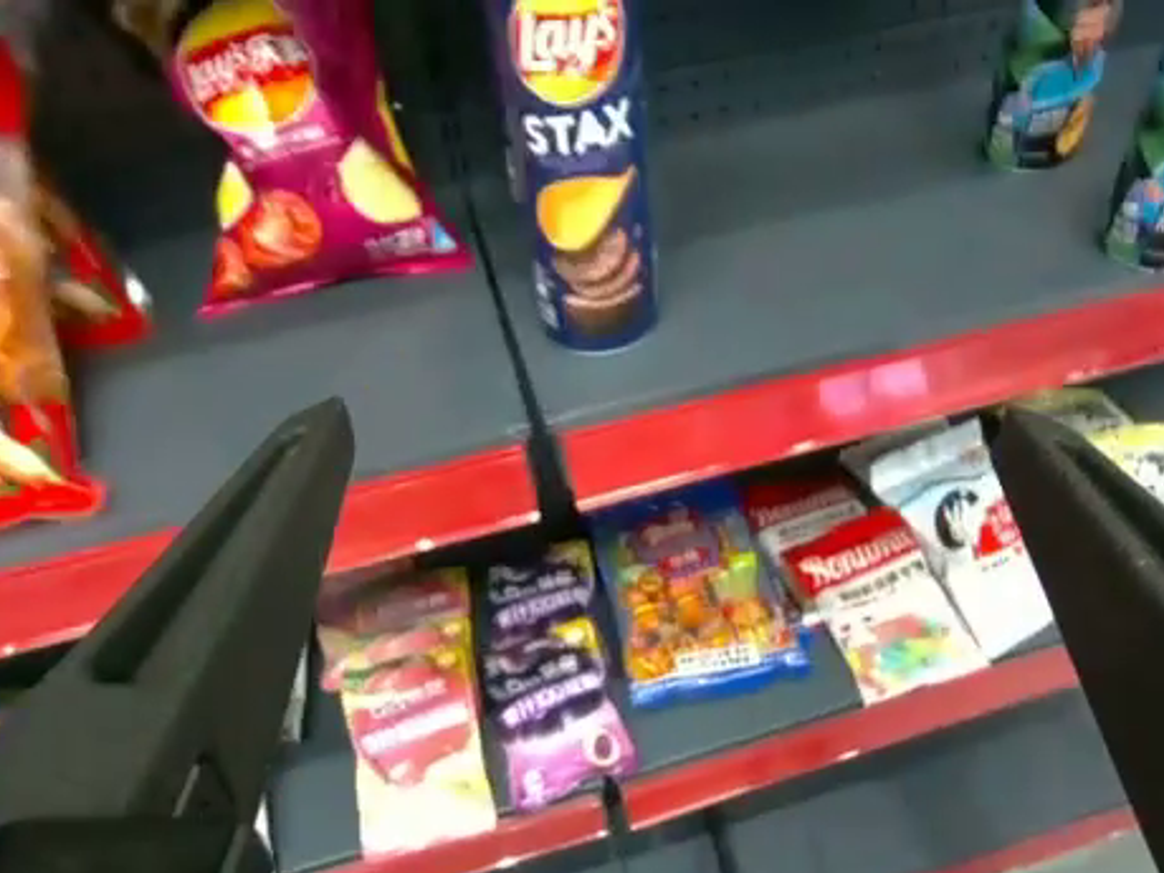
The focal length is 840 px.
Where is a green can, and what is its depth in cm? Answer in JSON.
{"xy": [1053, 61], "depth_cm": 51.7}
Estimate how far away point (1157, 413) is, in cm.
94.6
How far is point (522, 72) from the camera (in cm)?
35.4
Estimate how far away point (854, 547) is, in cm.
79.9
